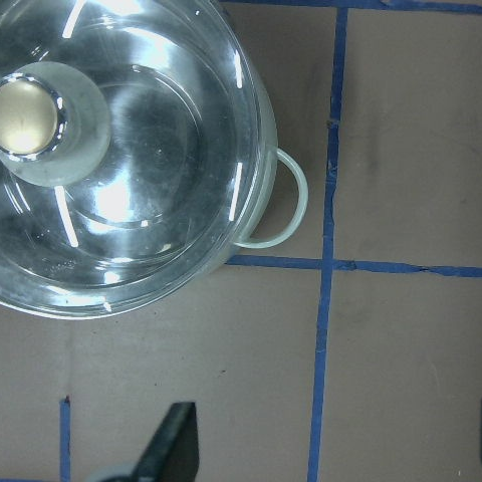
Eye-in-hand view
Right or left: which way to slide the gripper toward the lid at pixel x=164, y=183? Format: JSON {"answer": "left"}
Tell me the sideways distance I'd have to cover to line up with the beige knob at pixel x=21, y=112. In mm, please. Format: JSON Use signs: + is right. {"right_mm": -153}
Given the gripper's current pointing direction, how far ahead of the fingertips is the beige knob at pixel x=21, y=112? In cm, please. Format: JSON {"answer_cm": 8.7}
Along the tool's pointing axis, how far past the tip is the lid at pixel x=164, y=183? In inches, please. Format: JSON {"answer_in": 9.2}
